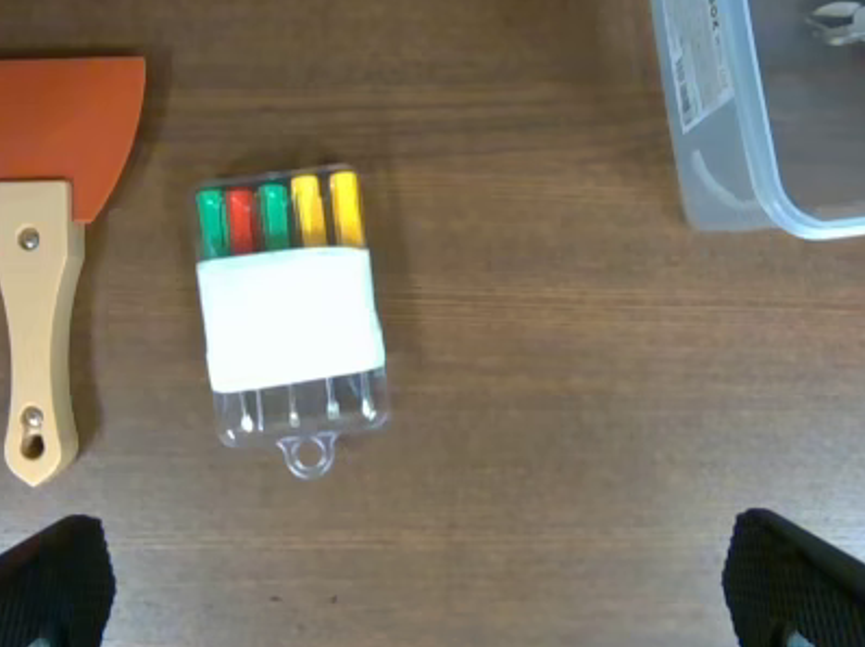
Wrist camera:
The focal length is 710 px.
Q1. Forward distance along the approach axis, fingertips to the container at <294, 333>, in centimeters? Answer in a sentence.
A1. Only counting the approach direction, the container at <294, 333> is forward of the fingertip plane by 18cm.

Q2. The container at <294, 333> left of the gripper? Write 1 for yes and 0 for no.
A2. 1

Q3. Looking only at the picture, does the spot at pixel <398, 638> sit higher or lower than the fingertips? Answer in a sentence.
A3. The spot at pixel <398, 638> is lower in the picture.

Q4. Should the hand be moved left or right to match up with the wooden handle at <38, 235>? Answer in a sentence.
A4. The wooden handle at <38, 235> lies to the gripper's left.

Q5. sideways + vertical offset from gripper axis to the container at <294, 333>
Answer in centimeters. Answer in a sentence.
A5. In gripper coordinates, pointing the fingers straight at the container at <294, 333> calls for a shift of 5cm to the left and 6cm down.

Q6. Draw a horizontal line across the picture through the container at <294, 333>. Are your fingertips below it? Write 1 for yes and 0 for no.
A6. 1.

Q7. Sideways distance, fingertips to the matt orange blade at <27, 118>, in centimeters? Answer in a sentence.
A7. The left/right displacement of the matt orange blade at <27, 118> relative to the tool tip is 17cm to the left.

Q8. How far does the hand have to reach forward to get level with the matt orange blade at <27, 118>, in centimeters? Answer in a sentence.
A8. The approach depth from the fingertips to the matt orange blade at <27, 118> is about 23cm.

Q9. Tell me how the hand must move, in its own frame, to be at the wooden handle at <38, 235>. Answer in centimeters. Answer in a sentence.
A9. The TCP reaches the wooden handle at <38, 235> after a tool-frame translation of 16cm to the left, 3cm down and 21cm forward.

